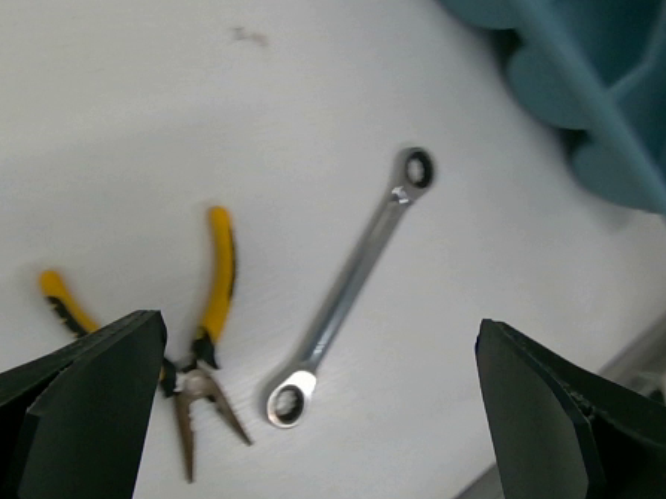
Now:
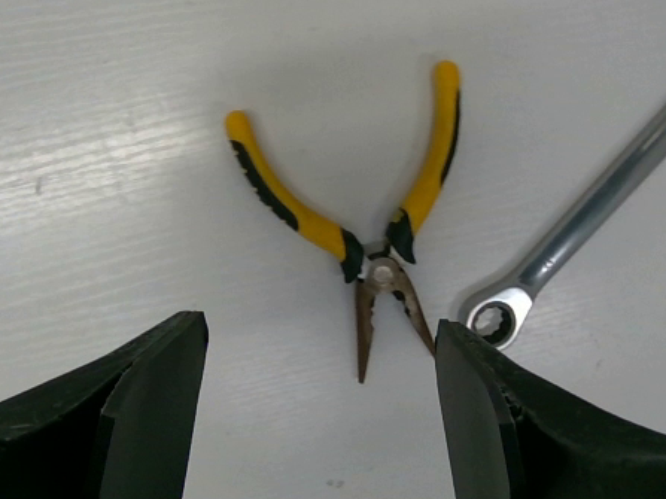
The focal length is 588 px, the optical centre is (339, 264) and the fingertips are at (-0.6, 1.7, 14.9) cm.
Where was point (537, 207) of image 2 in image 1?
[302, 305]
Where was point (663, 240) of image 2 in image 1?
[393, 311]
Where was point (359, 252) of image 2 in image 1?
[173, 369]
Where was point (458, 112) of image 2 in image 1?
[233, 244]
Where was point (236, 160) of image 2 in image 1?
[52, 312]
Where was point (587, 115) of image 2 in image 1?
[323, 231]
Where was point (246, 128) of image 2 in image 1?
[59, 283]
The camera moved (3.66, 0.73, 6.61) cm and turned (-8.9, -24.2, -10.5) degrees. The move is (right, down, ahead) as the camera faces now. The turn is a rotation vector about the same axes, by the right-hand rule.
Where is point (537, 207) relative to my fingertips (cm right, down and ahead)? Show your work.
Match in image 1: (302, 305)
Lens distortion: small
With the camera's turn undone = (302, 305) rotated by (8.9, 24.2, 10.5) degrees = (560, 228)
Parallax in x = 560 - 537 = 23 px
Pixels from centre = 560 - 339 = 221 px
Depth = (focal length × move right - pixels from centre × move ahead) / parallax = (588 × 3.66 - 221 × 6.61) / 23 = (2152.08 - 1460.81) / 23 = 691.27 / 23 = 30.1 cm
Right of the camera = (x - centre x) × depth / focal length = (537 - 339) × 30.1 / 588 = 10.1 cm
Down from the camera = (y - centre y) × depth / focal length = (207 - 264) × 30.1 / 588 = -2.9 cm
Offset = (right, down, depth) - fingertips = (10.1, -2.9, 30.1) - (-0.6, 1.7, 14.9) = (10.7, -4.6, 15.2) cm
Between the fingers? no
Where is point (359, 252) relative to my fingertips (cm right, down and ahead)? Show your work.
Match in image 1: (173, 369)
Lens distortion: small
With the camera's turn undone = (173, 369) rotated by (8.9, 24.2, 10.5) degrees = (418, 266)
Parallax in x = 418 - 359 = 59 px
Pixels from centre = 418 - 339 = 79 px
Depth = (focal length × move right - pixels from centre × move ahead) / parallax = (588 × 3.66 - 79 × 6.61) / 59 = (2152.08 - 522.19) / 59 = 1629.89 / 59 = 27.6 cm
Right of the camera = (x - centre x) × depth / focal length = (359 - 339) × 27.6 / 588 = 0.9 cm
Down from the camera = (y - centre y) × depth / focal length = (252 - 264) × 27.6 / 588 = -0.6 cm
Offset = (right, down, depth) - fingertips = (0.9, -0.6, 27.6) - (-0.6, 1.7, 14.9) = (1.5, -2.3, 12.7) cm
Between the fingers? no
